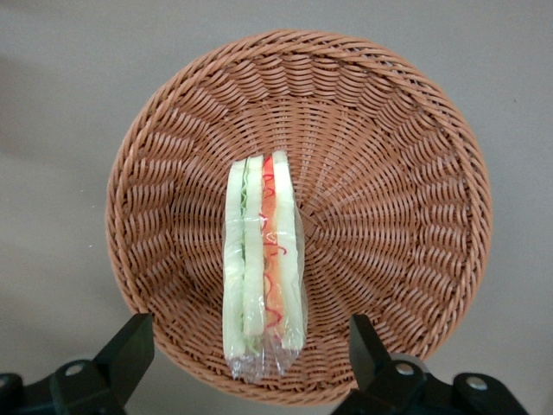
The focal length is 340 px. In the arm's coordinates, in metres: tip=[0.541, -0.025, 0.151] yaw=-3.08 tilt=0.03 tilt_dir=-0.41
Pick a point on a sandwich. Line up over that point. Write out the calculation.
Sandwich: at (263, 259)
Spot straight below the gripper: (260, 288)
Gap right in the picture ≈ 0.002 m
Gap up in the picture ≈ 0.014 m
Picture right, in the arm's axes = (cos(yaw), sin(yaw)) = (cos(-3.08), sin(-3.08)) = (-0.998, -0.062)
Picture up, in the arm's axes = (-sin(yaw), cos(yaw)) = (0.062, -0.998)
Move = gap right × picture right + gap up × picture up = 0.002 × (-0.998, -0.062) + 0.014 × (0.062, -0.998) = (-0.001, -0.014) m
Goal = tip + move = (0.541, -0.025) + (-0.001, -0.014) = (0.540, -0.039) m
Length of the move = √((-0.001)² + (-0.014)²) = 0.014 m
Lined up to begin with (within 0.02 m)? 0.014 < 0.02, so yes
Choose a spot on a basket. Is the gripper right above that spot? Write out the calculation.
Basket: at (389, 173)
Spot straight below the gripper: (260, 288)
Gap right in the picture ≈ 0.102 m
Gap up in the picture ≈ 0.065 m
Picture right, in the arm's axes = (cos(yaw), sin(yaw)) = (cos(-3.08), sin(-3.08)) = (-0.998, -0.062)
Picture up, in the arm's axes = (-sin(yaw), cos(yaw)) = (0.062, -0.998)
Move = gap right × picture right + gap up × picture up = 0.102 × (-0.998, -0.062) + 0.065 × (0.062, -0.998) = (-0.098, -0.071) m
Goal = tip + move = (0.541, -0.025) + (-0.098, -0.071) = (0.443, -0.096) m
Length of the move = √((-0.098)² + (-0.071)²) = 0.121 m
Lined up (within 0.02 m)? 0.121 ≥ 0.02, so no
